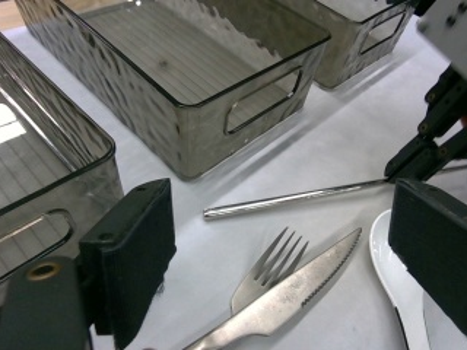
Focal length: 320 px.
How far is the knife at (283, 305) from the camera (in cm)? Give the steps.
Real size ≈ 1.8 cm
Edge pixels: (272, 289), (291, 316)
Size in pixels = √((291 - 272)² + (316 - 289)²) = 33 px
Distance = focal length × real size / size in pixels = 320 × 1.8 / 33 = 17.5 cm
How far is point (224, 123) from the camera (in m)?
0.216
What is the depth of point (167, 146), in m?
0.224
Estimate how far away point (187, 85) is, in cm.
30.4
